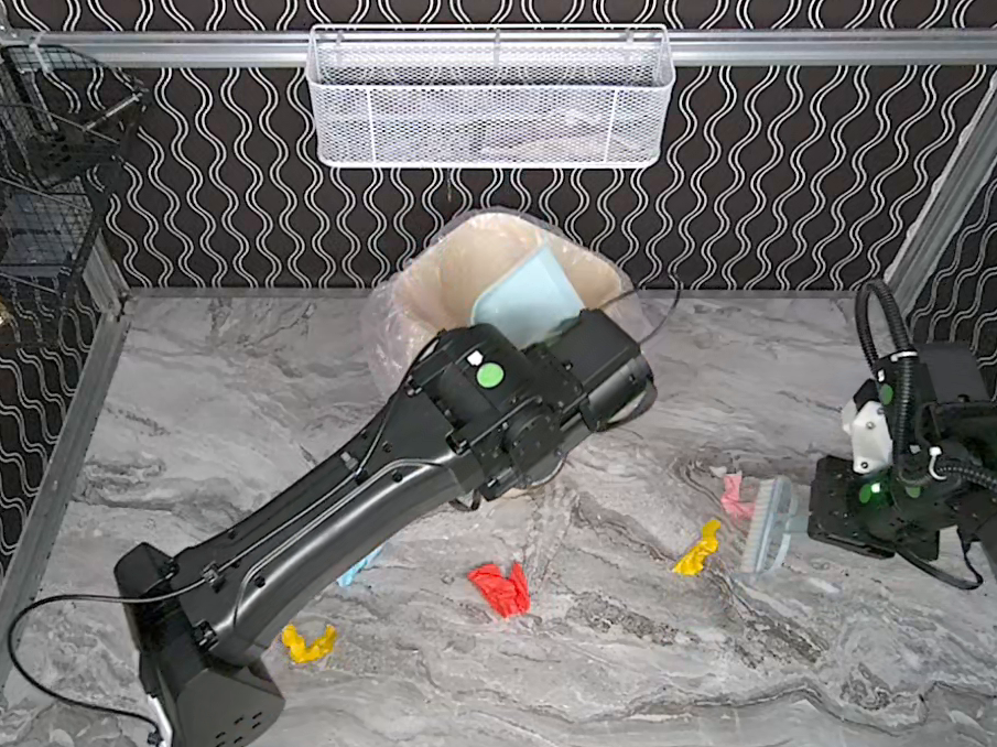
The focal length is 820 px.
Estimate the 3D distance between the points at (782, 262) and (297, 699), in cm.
90.9
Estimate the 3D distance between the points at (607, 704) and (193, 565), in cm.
55.4
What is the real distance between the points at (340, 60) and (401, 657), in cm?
67.4
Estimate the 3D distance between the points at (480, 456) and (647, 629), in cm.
53.4
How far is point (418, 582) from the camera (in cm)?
94.3
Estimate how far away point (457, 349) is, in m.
0.488
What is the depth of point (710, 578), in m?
0.948
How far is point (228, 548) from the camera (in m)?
0.457
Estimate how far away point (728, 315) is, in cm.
120.8
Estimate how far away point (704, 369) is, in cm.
113.8
